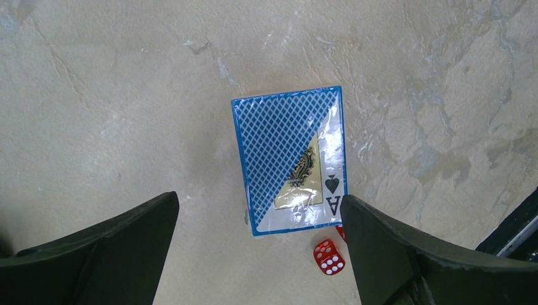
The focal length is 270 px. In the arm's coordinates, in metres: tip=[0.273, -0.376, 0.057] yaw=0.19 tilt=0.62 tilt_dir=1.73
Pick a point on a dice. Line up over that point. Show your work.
Dice: at (329, 260)
Going straight down, the gripper lands at: (259, 184)
Error right in the image: about 0.049 m
Error up in the image: about -0.059 m
Image right, in the arm's axes = (cos(yaw), sin(yaw)) = (cos(0.19), sin(0.19)) = (0.982, 0.189)
Image up, in the arm's axes = (-sin(yaw), cos(yaw)) = (-0.189, 0.982)
Move = error right * image right + error up * image up = 0.049 * (0.982, 0.189) + (-0.059) * (-0.189, 0.982) = (0.059, -0.049) m
New position = tip + move = (0.273, -0.376) + (0.059, -0.049) = (0.332, -0.425) m
Distance to move = sqrt(0.059^2 + (-0.049)^2) = 0.077 m
Lined up before moving (within 0.02 m)? 0.077 >= 0.02, so no
